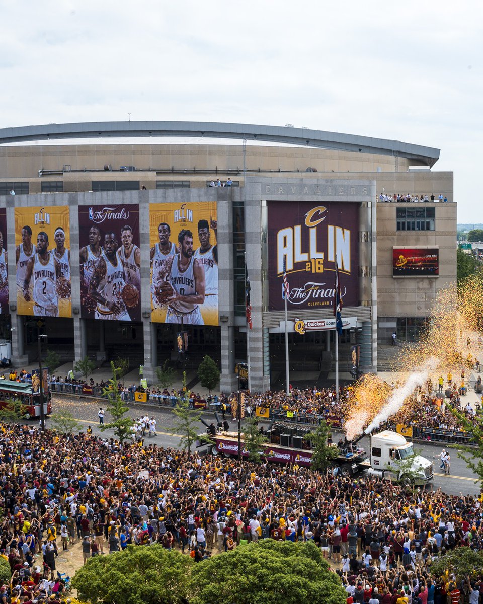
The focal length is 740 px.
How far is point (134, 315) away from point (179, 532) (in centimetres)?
4329

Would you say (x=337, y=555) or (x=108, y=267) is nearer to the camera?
(x=337, y=555)

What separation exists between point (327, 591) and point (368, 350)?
2027 inches

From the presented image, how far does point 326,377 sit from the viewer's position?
71.0 m

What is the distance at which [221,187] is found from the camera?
66.9 m

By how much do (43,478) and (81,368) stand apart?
36.5m

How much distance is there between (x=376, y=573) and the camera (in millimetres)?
25141

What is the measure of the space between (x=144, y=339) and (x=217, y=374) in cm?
1092

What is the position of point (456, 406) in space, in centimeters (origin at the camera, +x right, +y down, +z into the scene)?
(1498, 727, 5169)

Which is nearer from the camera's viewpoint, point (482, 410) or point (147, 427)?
point (482, 410)

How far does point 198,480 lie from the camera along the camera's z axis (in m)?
36.2

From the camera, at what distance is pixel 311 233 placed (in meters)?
67.6

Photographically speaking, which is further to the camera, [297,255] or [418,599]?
[297,255]

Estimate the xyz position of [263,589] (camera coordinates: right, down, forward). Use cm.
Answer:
(62, 795, 2055)

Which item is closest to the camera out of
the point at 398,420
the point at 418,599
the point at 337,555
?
the point at 418,599

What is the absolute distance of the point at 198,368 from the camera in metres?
70.9

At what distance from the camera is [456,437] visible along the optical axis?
4981 centimetres

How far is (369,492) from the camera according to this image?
3556 cm

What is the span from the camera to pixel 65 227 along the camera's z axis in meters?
75.7

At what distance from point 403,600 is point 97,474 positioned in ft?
59.6

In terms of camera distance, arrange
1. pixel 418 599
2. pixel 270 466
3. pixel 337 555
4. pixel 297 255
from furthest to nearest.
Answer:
pixel 297 255
pixel 270 466
pixel 337 555
pixel 418 599

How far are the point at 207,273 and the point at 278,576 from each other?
4838 centimetres

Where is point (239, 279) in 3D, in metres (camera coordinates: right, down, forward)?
(-0.16, -2.02, 67.12)
